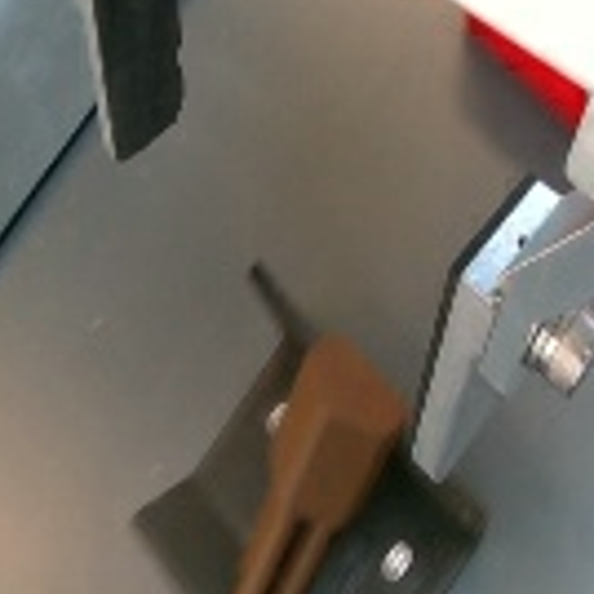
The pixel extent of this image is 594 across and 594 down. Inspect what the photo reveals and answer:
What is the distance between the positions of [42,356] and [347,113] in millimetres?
199

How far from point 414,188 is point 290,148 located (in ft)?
0.229

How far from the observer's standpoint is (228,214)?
38.3 centimetres

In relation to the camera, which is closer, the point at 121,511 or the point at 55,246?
the point at 121,511

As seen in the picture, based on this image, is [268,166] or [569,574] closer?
[569,574]

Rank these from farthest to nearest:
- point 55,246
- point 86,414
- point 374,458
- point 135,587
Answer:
point 55,246 > point 86,414 > point 135,587 > point 374,458

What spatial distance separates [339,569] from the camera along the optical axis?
31.7cm

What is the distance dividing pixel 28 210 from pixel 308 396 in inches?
9.40

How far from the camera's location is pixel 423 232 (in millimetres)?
357

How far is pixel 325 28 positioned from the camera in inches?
15.71

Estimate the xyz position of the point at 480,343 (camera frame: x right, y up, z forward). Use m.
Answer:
(0.031, -0.006, 0.120)

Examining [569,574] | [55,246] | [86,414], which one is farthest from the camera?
[55,246]

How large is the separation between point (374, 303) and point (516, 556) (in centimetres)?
11.2

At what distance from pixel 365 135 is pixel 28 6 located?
19.9 cm

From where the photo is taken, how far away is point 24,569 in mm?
357

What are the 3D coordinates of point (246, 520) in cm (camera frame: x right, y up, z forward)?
(-2.5, -8.2, 33.2)

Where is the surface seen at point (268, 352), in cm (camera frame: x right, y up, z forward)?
(-1.5, -2.2, 35.8)

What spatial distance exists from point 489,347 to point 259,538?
0.187 metres

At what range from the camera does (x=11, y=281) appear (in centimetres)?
40.5

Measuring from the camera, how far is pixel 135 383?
1.216ft

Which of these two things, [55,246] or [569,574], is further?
[55,246]

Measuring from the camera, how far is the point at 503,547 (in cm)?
31.2

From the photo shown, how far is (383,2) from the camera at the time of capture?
1.295ft
